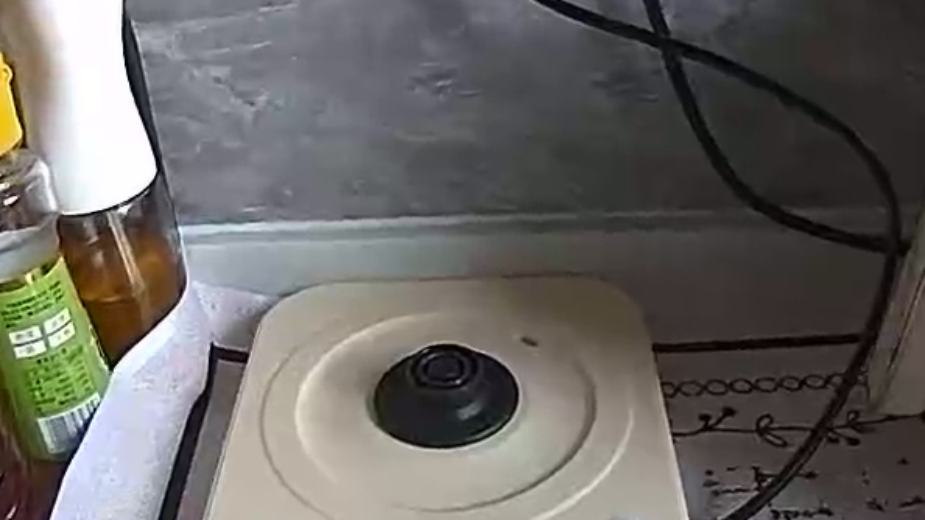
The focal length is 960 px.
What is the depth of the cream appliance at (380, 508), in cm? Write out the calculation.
True span ≈ 16.9 cm
Edge pixels: (208, 506), (686, 514)
Span in pixels = √((686 − 208)² + (514 − 506)²) = 478 px
Depth = focal length × true span ÷ span in pixels = 960 × 16.9 ÷ 478 = 33.9 cm
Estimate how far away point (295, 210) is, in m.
0.441
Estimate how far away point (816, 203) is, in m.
0.430
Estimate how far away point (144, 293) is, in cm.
37.6
